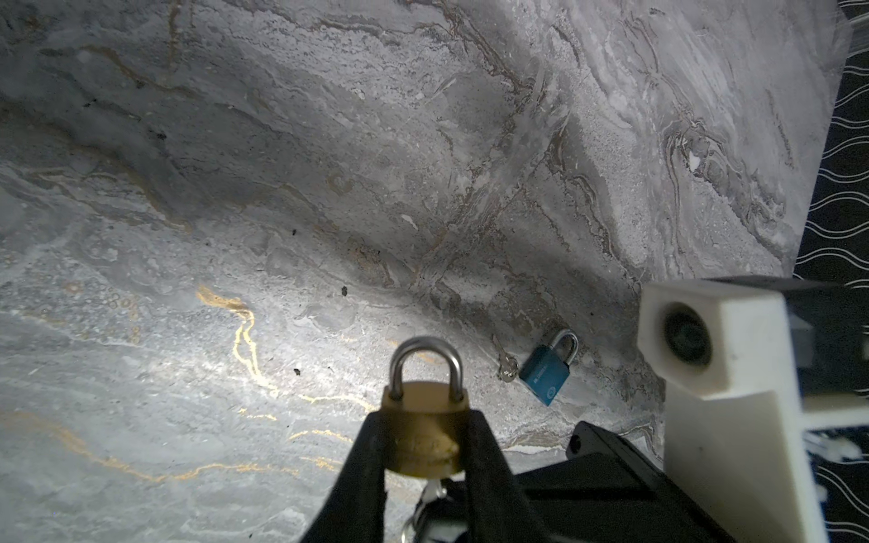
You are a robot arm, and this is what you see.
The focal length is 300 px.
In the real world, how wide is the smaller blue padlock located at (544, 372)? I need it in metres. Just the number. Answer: 0.036
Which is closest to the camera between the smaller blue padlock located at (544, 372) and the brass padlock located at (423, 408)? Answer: brass padlock
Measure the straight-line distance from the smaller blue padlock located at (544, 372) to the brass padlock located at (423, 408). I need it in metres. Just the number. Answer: 0.202
